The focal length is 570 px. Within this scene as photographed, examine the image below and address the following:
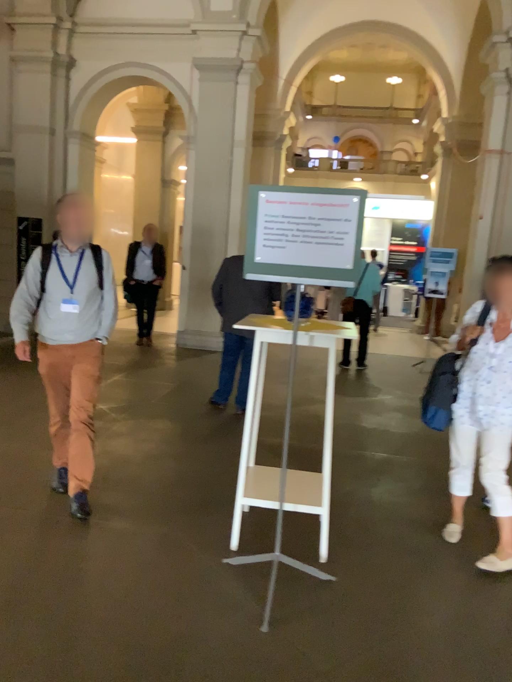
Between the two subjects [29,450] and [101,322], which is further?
[29,450]

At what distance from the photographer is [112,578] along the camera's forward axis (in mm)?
2586

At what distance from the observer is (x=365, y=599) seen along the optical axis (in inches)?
101

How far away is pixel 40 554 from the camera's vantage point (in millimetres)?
2744

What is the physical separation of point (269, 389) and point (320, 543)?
0.87 meters

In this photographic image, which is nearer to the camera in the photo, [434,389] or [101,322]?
[434,389]

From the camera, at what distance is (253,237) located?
2426mm

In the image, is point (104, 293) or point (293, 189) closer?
point (293, 189)

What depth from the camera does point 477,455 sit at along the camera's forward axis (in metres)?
3.20

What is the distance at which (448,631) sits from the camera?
2.39 metres

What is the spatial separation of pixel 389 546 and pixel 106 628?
154 cm

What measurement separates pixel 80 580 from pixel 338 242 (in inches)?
74.5

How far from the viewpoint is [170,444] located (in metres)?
4.38

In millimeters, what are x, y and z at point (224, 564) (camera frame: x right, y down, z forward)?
(-161, 1098, 2746)

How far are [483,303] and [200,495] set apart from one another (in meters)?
2.03

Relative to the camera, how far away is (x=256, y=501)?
9.30 feet

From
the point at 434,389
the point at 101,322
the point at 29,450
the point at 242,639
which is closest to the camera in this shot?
the point at 242,639

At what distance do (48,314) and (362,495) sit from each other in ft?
7.45

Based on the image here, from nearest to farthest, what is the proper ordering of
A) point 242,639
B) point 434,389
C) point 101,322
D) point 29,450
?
1. point 242,639
2. point 434,389
3. point 101,322
4. point 29,450

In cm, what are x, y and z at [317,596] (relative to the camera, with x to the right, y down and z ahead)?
(27, 117, 256)

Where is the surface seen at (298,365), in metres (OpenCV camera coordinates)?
(0.18, 0.12, 2.50)

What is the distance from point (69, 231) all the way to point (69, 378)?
838 millimetres

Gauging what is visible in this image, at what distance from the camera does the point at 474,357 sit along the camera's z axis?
3.09 meters
